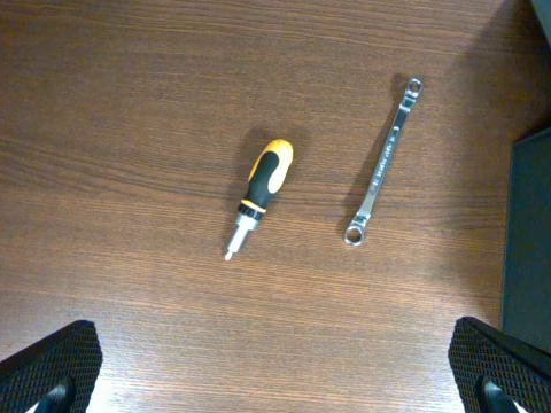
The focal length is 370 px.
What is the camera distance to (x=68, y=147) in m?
0.36

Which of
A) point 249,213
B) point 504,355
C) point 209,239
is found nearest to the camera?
point 504,355

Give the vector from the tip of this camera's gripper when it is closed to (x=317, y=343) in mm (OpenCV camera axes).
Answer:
(39, 93, 249)

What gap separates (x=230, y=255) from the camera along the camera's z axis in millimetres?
344

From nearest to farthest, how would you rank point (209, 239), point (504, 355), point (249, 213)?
point (504, 355), point (249, 213), point (209, 239)

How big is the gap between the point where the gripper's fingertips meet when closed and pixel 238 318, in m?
0.26

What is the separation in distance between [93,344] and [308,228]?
26.9cm

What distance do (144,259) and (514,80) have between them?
0.40 metres

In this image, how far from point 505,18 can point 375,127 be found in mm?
169

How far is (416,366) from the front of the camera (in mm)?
340

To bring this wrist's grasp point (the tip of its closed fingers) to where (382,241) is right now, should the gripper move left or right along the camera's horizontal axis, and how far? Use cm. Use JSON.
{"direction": "right", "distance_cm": 10.1}

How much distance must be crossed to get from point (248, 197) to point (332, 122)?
0.11 meters

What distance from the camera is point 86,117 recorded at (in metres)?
0.37

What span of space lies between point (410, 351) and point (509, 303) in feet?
0.32

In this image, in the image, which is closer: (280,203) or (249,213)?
(249,213)

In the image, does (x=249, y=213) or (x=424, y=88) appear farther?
(x=424, y=88)

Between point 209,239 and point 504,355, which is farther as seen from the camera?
point 209,239

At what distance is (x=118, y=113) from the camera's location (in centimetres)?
36.5

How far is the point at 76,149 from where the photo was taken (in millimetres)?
364

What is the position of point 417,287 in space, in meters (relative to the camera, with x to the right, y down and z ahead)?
(0.132, 0.075, 0.345)

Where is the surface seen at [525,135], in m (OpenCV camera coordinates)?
(0.239, -0.068, 0.352)

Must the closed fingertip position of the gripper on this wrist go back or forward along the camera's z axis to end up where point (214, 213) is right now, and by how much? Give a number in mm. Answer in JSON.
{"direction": "forward", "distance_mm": 260}

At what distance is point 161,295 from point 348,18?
1.061ft

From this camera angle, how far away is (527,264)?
31.4cm

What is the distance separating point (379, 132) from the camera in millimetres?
356

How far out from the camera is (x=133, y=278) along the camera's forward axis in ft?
1.16

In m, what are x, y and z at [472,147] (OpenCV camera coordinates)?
(0.188, -0.056, 0.353)
